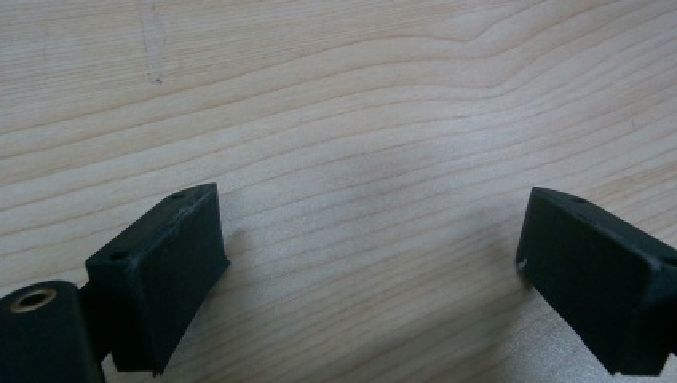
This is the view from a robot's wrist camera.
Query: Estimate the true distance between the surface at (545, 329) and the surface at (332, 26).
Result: Measured point to point, the surface at (545, 329) and the surface at (332, 26) are 13.0 cm apart.
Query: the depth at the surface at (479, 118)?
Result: Relative to the camera, the surface at (479, 118) sits at a depth of 12.2 cm.
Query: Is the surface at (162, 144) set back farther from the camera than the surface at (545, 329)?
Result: yes
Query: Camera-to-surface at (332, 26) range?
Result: Along the camera's viewing axis, the surface at (332, 26) is 14.2 cm out.
